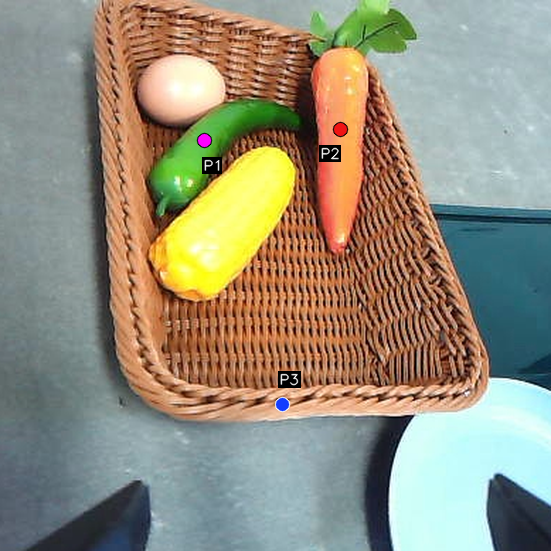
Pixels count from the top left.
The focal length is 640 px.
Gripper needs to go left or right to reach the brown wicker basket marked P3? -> left
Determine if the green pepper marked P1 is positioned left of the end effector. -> yes
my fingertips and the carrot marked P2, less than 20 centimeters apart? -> no
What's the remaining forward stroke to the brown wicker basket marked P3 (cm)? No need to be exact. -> 16 centimeters
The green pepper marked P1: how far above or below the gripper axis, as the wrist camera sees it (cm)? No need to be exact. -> 5 centimeters up
